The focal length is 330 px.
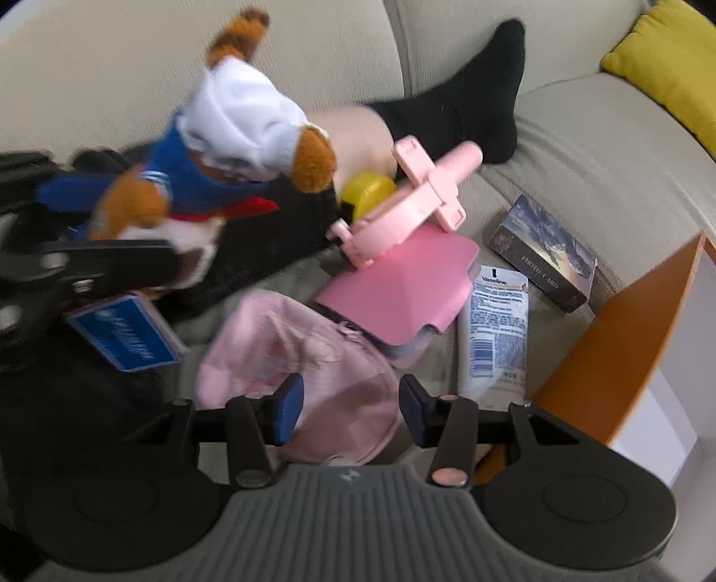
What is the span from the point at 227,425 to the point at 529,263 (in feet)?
0.685

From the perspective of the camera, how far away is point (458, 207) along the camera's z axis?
0.718ft

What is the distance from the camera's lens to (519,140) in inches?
11.39

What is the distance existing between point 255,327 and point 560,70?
559 millimetres

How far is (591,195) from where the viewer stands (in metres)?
0.248

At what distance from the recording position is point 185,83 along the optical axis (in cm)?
18.4

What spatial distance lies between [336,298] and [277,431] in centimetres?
11.2

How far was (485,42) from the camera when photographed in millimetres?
271

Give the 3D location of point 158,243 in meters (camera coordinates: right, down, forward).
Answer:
(-0.065, -0.018, 0.095)

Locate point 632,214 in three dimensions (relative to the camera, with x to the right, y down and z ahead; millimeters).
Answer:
(278, -84, 236)

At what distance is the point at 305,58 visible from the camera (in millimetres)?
218

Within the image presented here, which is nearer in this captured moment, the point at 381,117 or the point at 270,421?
the point at 270,421

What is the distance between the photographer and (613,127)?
11.62 inches

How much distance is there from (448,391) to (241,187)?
168 millimetres

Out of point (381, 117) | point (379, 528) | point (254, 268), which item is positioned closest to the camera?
point (379, 528)

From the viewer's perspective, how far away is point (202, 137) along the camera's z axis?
0.079 metres

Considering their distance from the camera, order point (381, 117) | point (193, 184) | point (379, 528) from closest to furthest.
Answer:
point (379, 528)
point (193, 184)
point (381, 117)

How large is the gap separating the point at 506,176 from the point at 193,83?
10.93 inches

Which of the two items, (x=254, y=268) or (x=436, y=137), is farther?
(x=436, y=137)

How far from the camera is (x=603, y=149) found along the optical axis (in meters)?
0.276

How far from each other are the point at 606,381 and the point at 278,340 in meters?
0.162

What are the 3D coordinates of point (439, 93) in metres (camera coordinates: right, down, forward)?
(0.082, -0.198, 0.269)

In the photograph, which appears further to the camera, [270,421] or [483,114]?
[483,114]
